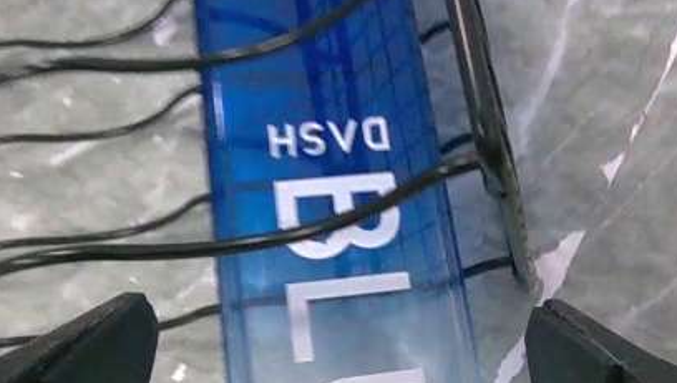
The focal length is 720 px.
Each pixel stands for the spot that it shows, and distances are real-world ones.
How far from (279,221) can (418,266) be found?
3.5 centimetres

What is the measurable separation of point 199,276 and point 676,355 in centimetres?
16.3

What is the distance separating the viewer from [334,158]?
7.02 inches

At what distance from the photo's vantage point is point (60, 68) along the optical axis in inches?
11.88

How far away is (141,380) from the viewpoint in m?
0.14

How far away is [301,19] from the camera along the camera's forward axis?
192 millimetres

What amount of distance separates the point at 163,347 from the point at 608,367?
0.19 m

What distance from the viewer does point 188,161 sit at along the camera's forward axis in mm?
276

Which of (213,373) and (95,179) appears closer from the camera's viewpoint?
(213,373)

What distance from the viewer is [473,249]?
23.9 centimetres

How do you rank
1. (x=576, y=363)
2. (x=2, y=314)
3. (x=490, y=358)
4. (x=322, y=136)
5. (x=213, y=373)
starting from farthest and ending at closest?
(x=2, y=314) > (x=213, y=373) > (x=490, y=358) > (x=322, y=136) > (x=576, y=363)

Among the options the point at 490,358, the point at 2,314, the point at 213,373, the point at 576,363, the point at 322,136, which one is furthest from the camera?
the point at 2,314

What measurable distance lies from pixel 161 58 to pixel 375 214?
15.2cm

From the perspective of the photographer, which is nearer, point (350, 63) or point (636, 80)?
point (350, 63)

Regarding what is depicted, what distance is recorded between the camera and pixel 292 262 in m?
0.17

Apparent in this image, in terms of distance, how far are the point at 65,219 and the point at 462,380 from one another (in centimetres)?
18.1

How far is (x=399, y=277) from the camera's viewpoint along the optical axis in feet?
0.56

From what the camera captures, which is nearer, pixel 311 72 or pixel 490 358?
pixel 311 72

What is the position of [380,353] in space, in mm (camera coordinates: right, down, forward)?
(10, 38, 164)

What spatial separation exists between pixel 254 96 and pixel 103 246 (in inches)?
4.81

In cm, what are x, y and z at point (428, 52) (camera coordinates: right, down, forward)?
(3.2, -4.9, 25.7)

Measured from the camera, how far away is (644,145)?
0.24 m

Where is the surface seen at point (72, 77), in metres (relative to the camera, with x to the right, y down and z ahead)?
(-0.108, -0.046, 0.299)
